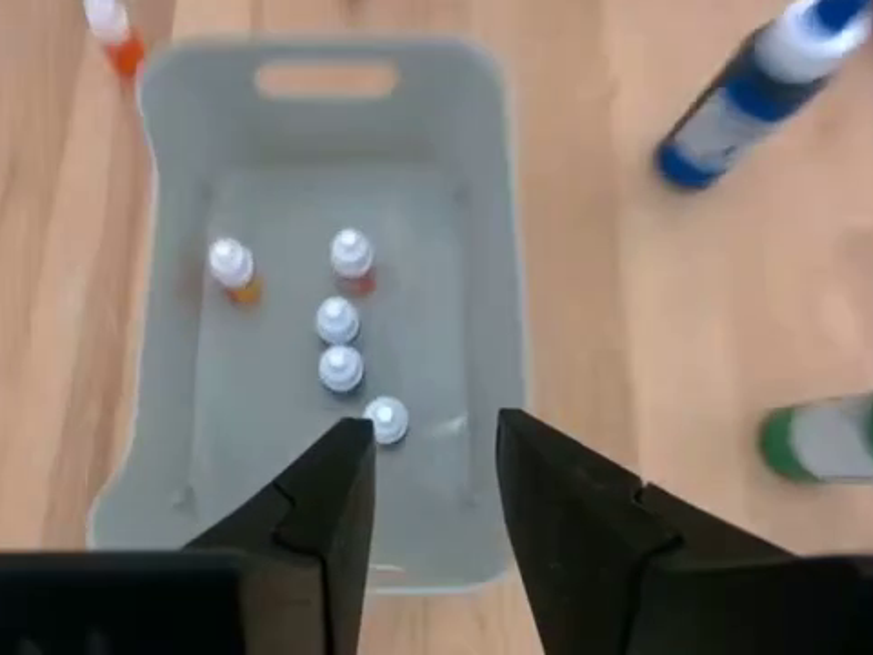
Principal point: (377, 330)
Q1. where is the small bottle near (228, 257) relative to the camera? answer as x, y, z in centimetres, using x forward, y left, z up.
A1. 24.4, 6.3, 3.0

